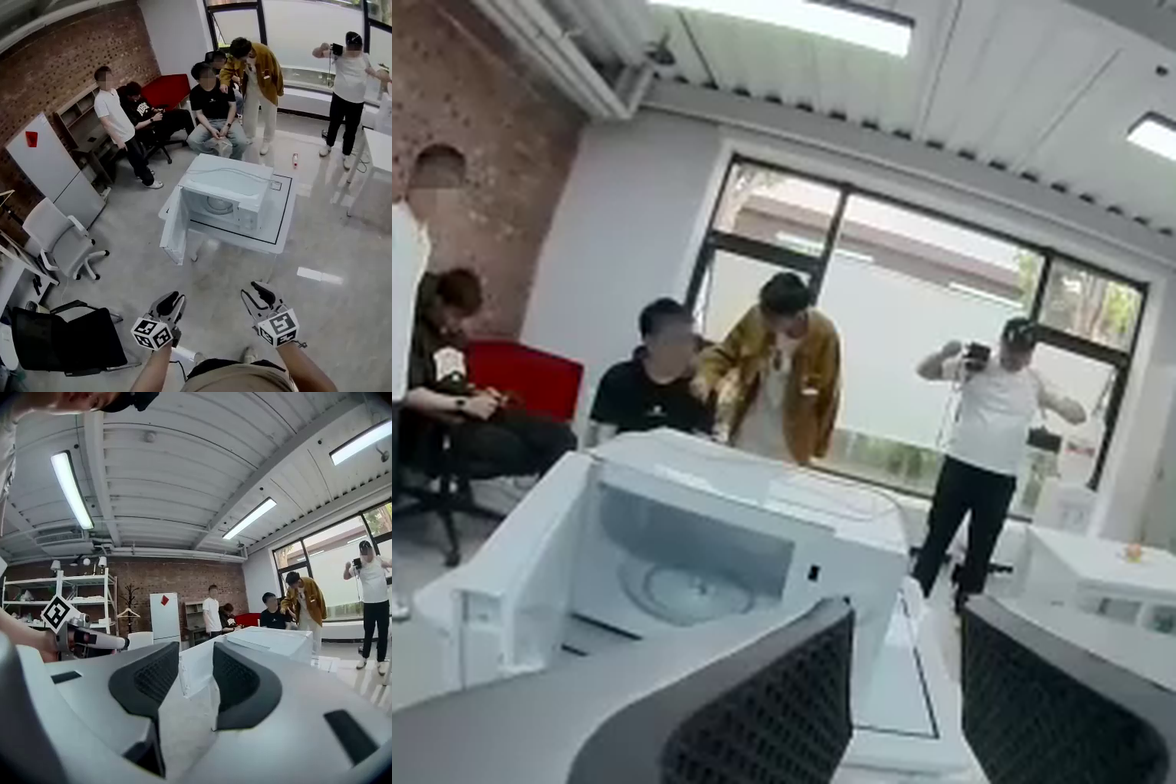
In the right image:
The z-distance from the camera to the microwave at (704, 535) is 837 mm.
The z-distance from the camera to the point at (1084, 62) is 1665 mm.
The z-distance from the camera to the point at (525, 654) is 404 mm.
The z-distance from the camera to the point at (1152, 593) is 1367 mm.
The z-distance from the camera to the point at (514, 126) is 2867 mm.
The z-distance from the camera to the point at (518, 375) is 3150 mm.
